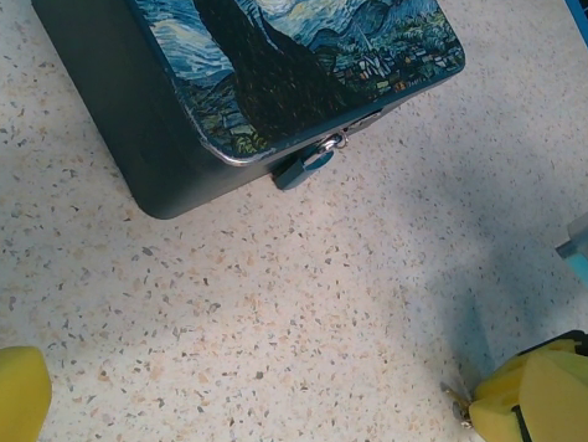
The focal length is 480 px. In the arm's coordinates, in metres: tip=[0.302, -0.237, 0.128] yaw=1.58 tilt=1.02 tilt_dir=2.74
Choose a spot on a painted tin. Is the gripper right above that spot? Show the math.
Painted tin: pixel (252, 11)
Spot straight below the gripper: (116, 391)
Gap right in the picture ≈ 0.009 m
Gap up in the picture ≈ 0.131 m
Picture right, in the arm's axes = (cos(yaw), sin(yaw)) = (cos(1.58), sin(1.58)) = (-0.009, 1.000)
Picture up, in the arm's axes = (-sin(yaw), cos(yaw)) = (-1.000, -0.009)
Move = gap right * picture right + gap up * picture up = 0.009 * (-0.009, 1.000) + 0.131 * (-1.000, -0.009) = (-0.131, 0.008) m
New position = tip + move = (0.302, -0.237) + (-0.131, 0.008) = (0.171, -0.229) m
Length of the move = sqrt((-0.131)^2 + 0.008^2) = 0.131 m
Lined up (within 0.02 m)? 0.131 >= 0.02, so no
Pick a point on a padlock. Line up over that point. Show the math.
Padlock: pixel (305, 163)
Spot straight below the gripper: (116, 391)
Gap right in the picture ≈ 0.066 m
Gap up in the picture ≈ 0.104 m
Picture right, in the arm's axes = (cos(yaw), sin(yaw)) = (cos(1.58), sin(1.58)) = (-0.009, 1.000)
Picture up, in the arm's axes = (-sin(yaw), cos(yaw)) = (-1.000, -0.009)
Move = gap right * picture right + gap up * picture up = 0.066 * (-0.009, 1.000) + 0.104 * (-1.000, -0.009) = (-0.105, 0.065) m
New position = tip + move = (0.302, -0.237) + (-0.105, 0.065) = (0.197, -0.172) m
Length of the move = sqrt((-0.105)^2 + 0.065^2) = 0.123 m
Lined up before moving (within 0.02 m)? 0.123 >= 0.02, so no
